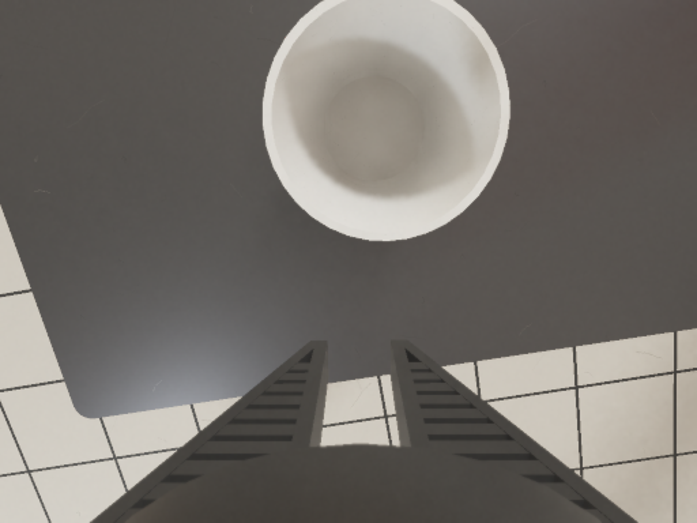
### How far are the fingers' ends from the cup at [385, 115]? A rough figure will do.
15 cm

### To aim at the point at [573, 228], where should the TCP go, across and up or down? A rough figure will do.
right: 12 cm, up: 2 cm

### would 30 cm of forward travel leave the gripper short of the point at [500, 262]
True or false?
false

